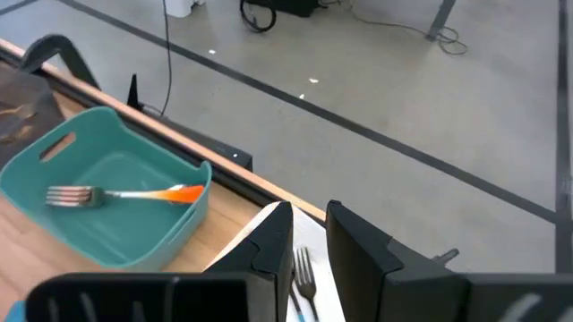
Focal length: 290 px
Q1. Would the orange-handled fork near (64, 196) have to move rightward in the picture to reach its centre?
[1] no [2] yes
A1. [2] yes

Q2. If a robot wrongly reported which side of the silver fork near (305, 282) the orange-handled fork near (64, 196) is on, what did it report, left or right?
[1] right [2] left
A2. [1] right

